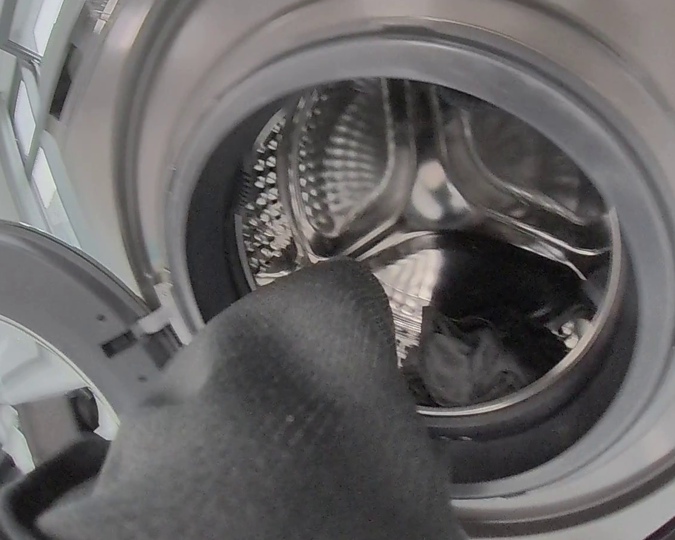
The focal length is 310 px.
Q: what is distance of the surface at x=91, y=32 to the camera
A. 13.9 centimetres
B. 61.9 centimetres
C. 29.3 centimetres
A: A.
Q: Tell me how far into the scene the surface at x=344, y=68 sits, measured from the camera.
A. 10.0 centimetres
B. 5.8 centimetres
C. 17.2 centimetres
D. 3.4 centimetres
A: A.
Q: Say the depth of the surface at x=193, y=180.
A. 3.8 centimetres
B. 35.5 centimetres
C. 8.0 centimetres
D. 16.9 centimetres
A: D.
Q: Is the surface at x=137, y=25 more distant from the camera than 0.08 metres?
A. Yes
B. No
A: A.
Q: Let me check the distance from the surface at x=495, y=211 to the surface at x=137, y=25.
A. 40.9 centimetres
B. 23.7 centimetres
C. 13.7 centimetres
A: A.
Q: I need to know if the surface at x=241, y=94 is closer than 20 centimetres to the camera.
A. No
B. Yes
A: B.
